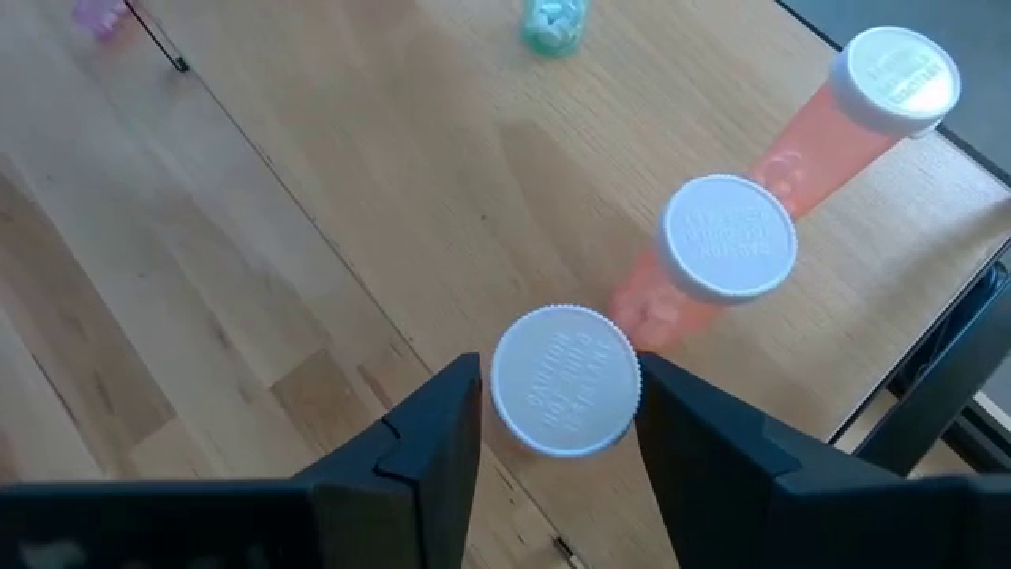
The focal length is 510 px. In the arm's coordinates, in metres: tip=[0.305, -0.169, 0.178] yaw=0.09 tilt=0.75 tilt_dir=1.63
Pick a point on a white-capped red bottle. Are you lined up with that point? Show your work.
White-capped red bottle: pixel (567, 380)
Where the gripper would land if lowered straight down: (565, 372)
Error right in the picture ≈ -0.003 m
Error up in the picture ≈ -0.006 m
Picture right, in the arm's axes = (cos(yaw), sin(yaw)) = (cos(0.09), sin(0.09)) = (0.996, 0.090)
Picture up, in the arm's axes = (-sin(yaw), cos(yaw)) = (-0.090, 0.996)
Move = error right · picture right + error up · picture up = -0.003 · (0.996, 0.090) + (-0.006) · (-0.090, 0.996) = (-0.002, -0.006) m
Goal = tip + move = (0.305, -0.169) + (-0.002, -0.006) = (0.303, -0.175) m
Distance to move = √((-0.002)² + (-0.006)²) = 0.006 m
Lined up (within 0.02 m)? 0.006 < 0.02, so yes
